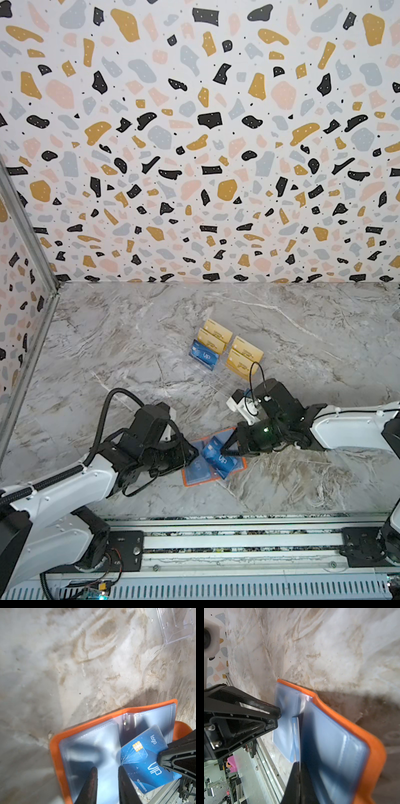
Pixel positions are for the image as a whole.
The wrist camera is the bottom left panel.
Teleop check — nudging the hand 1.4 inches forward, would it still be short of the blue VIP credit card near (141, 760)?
no

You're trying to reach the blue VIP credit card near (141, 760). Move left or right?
right

